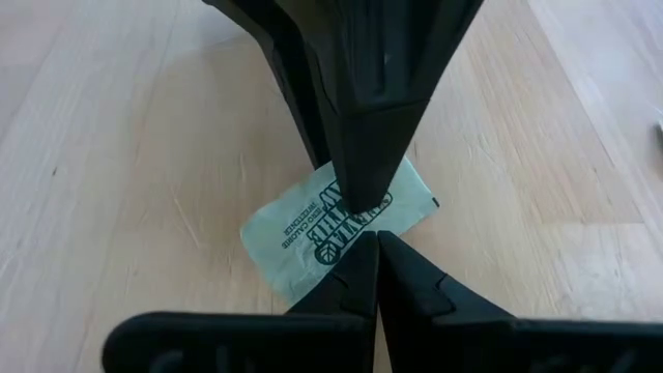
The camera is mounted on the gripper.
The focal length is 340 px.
From the viewpoint of this photo, the spot at pixel x=161, y=112 is 11.3cm away.
The spot at pixel x=641, y=335 has a depth from the camera of 3.3cm.
Comparing how far the spot at pixel x=400, y=16 and the spot at pixel x=591, y=107 are from the camera, the farther is the spot at pixel x=591, y=107.
From the spot at pixel x=482, y=250 to the spot at pixel x=22, y=319 it is 12.4cm.
The spot at pixel x=161, y=112 and the spot at pixel x=591, y=107 sit about 16.2cm from each other.
The spot at pixel x=22, y=319 sits 8.2cm from the camera.
